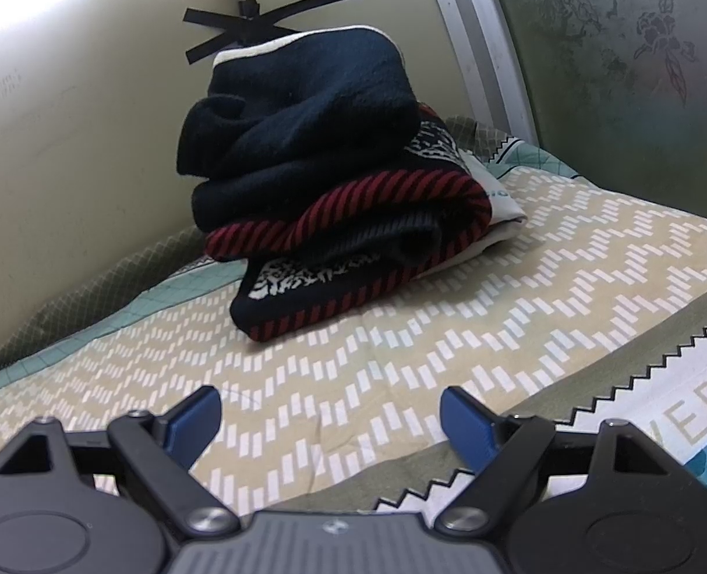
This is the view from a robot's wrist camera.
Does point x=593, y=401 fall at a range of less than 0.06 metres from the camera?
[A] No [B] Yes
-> [A] No
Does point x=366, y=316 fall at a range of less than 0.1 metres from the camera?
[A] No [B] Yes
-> [A] No
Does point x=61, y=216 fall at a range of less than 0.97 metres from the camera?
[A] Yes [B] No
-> [A] Yes
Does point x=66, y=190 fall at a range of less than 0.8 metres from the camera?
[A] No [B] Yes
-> [B] Yes
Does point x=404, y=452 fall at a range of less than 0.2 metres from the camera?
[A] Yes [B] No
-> [A] Yes
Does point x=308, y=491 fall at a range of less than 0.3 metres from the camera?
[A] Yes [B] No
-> [A] Yes
